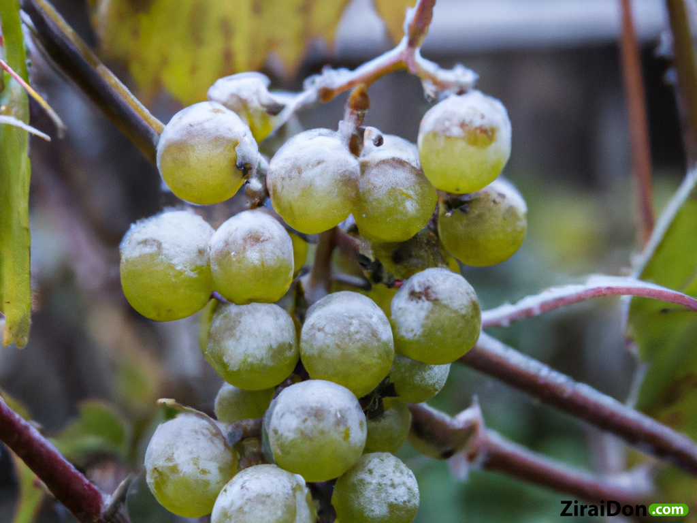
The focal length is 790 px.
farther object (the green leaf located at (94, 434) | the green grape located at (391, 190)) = green leaf
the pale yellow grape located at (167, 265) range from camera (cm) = 11
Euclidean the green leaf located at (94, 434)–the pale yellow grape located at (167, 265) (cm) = 8
